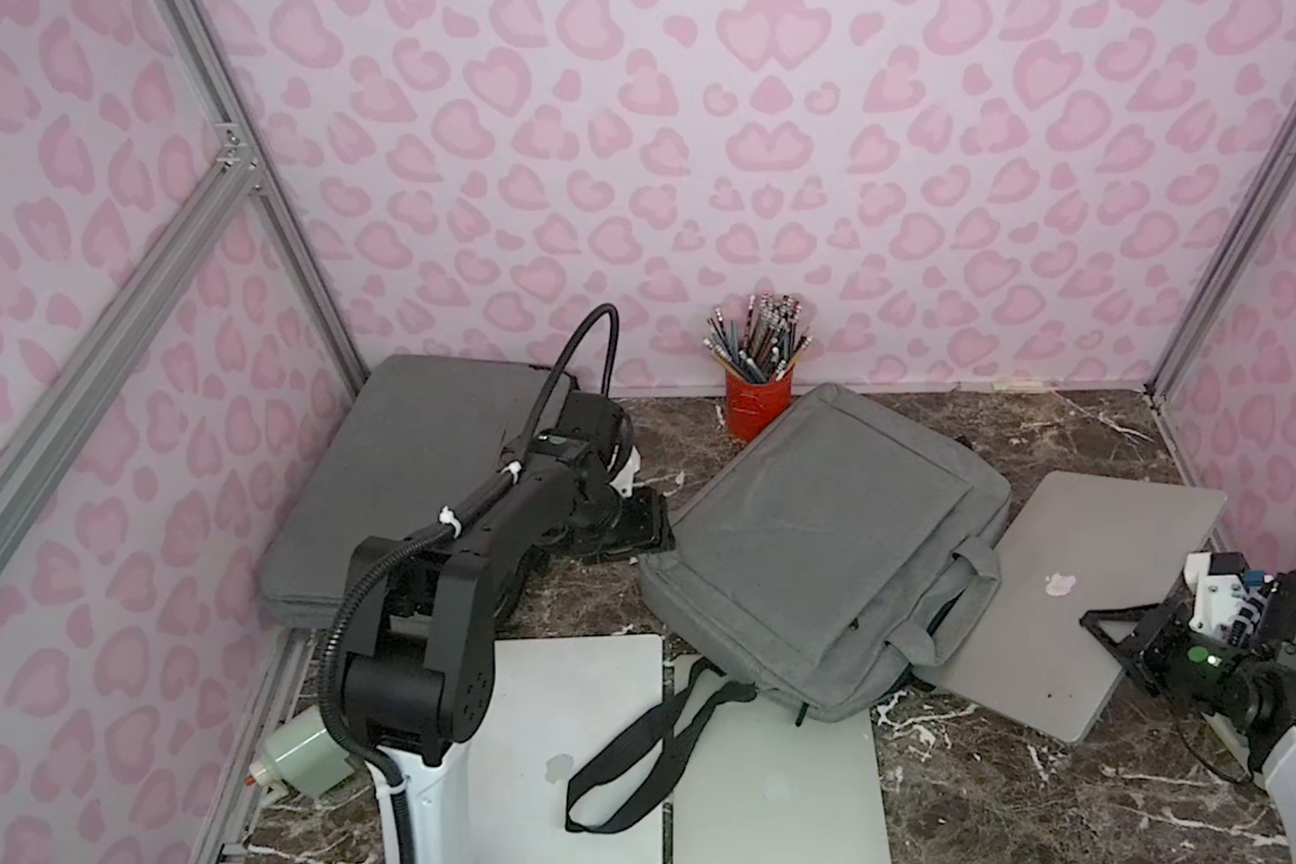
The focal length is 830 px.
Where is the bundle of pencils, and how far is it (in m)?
(761, 349), 1.113 m
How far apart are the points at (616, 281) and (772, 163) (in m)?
0.264
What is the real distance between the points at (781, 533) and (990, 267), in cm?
46.4
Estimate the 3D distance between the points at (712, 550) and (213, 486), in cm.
56.3
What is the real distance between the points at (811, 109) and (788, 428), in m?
0.390
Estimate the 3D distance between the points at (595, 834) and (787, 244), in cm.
73.4
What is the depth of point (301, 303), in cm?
109.9
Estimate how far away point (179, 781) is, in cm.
85.9
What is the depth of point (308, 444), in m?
1.126
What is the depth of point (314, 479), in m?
1.083
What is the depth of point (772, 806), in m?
0.850
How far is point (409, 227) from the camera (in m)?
1.062
